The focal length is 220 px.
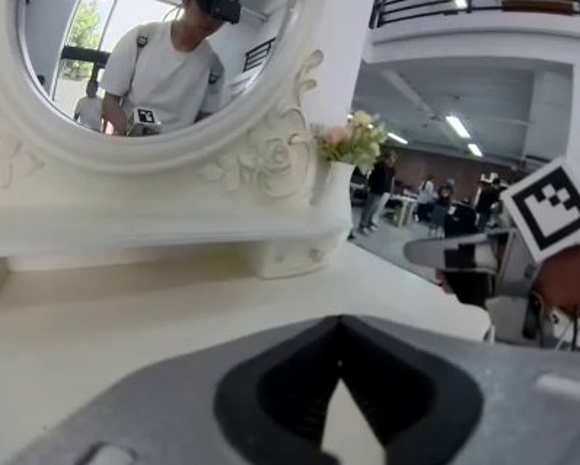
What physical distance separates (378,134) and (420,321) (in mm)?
399

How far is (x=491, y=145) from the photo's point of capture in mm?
3730

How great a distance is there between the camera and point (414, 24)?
170.6 centimetres

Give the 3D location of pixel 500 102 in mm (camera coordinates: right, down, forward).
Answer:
(3340, -2066, 2188)

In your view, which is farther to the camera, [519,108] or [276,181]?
[519,108]

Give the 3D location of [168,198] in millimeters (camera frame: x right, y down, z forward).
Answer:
(-193, -49, 334)

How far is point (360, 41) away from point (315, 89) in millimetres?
208

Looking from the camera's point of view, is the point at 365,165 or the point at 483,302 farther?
the point at 365,165

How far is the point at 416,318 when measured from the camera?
0.318m

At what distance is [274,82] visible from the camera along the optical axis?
0.339 m

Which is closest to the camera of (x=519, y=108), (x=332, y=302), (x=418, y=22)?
(x=332, y=302)

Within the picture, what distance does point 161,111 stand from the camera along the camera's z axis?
294mm

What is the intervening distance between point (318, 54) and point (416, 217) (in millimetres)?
5195

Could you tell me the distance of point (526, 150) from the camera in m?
3.245

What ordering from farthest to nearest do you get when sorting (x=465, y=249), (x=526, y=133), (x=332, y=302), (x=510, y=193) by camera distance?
(x=526, y=133), (x=332, y=302), (x=465, y=249), (x=510, y=193)

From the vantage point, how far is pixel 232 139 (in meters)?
0.345

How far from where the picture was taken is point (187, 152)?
31.6 cm

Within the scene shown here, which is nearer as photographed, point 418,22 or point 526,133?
point 418,22

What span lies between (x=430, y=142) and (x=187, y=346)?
5704mm

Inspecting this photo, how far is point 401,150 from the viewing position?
4817 mm

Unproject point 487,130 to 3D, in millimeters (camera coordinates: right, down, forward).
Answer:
(4339, -2229, 3376)

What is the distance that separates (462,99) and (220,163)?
4.449 m

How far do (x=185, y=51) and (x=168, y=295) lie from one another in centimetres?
37.0
